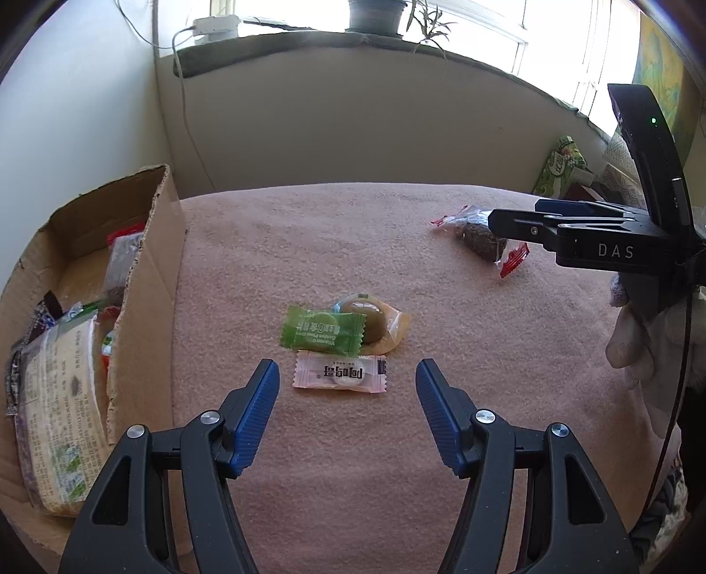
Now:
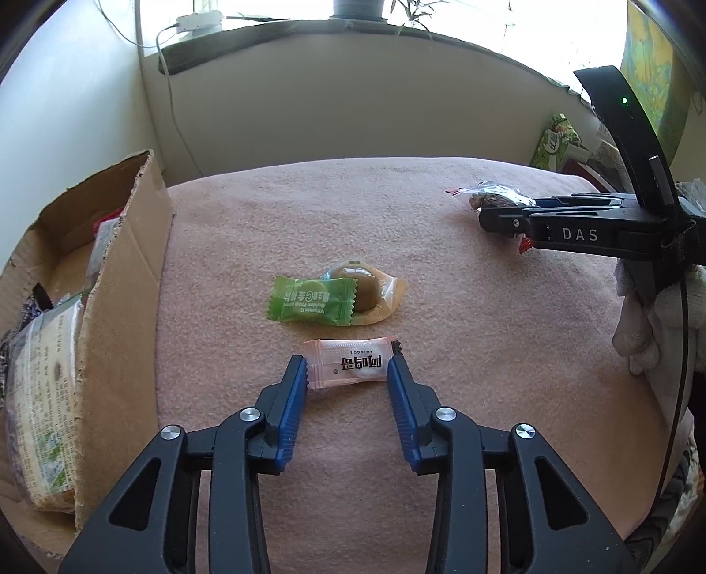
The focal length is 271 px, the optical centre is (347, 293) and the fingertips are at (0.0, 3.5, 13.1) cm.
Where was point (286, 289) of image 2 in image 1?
[299, 319]
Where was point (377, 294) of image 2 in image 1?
[383, 328]
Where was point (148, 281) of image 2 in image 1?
[165, 302]
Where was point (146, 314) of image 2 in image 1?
[163, 334]
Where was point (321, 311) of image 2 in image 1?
[332, 343]
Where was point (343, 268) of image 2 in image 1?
[353, 302]
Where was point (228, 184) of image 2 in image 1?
[241, 203]
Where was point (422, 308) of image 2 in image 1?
[424, 341]
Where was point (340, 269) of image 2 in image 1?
[350, 303]
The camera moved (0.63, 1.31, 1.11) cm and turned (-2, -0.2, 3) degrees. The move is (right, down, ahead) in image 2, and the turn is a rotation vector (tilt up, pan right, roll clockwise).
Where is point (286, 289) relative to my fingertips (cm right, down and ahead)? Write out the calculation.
In image 1: (299, 319)
Lens distortion: small
Corrected for the turn = (299, 319) rotated by (2, 0.2, -3) degrees = (301, 312)
Disparity in y = 312 − 289 = 23 px
Pixels from centre = 312 − 293 = 19 px
Depth = (focal length × move down − pixels from centre × move ahead) / disparity = (271 × 1.31 − 19 × 1.11) / 23 = (355.01 − 21.09) / 23 = 333.92 / 23 = 14.5 cm
Right of the camera = (x − centre x) × depth / focal length = (286 − 347) × 14.5 / 271 = -3.3 cm
Down from the camera = (y − centre y) × depth / focal length = (289 − 293) × 14.5 / 271 = -0.2 cm
From the fingertips = (right, down, depth) − fingertips = (-3.3, -0.2, 14.5) − (0.0, 3.5, 13.1) = (-3.3, -3.7, 1.4) cm
Would the fingertips close on that exact spot? no
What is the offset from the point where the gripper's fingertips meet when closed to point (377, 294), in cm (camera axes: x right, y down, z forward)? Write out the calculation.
In image 1: (383, 328)
Lens distortion: small
Corrected for the turn = (383, 328) rotated by (2, 0.2, -3) degrees = (385, 316)
Disparity in y = 316 − 294 = 22 px
Pixels from centre = 316 − 293 = 23 px
Depth = (focal length × move down − pixels from centre × move ahead) / disparity = (271 × 1.31 − 23 × 1.11) / 22 = (355.01 − 25.53) / 22 = 329.48 / 22 = 15.0 cm
Right of the camera = (x − centre x) × depth / focal length = (377 − 347) × 15.0 / 271 = 1.7 cm
Down from the camera = (y − centre y) × depth / focal length = (294 − 293) × 15.0 / 271 = 0.1 cm
From the fingertips = (right, down, depth) − fingertips = (1.7, 0.1, 15.0) − (0.0, 3.5, 13.1) = (1.7, -3.4, 1.9) cm
Would the fingertips close on that exact spot? no
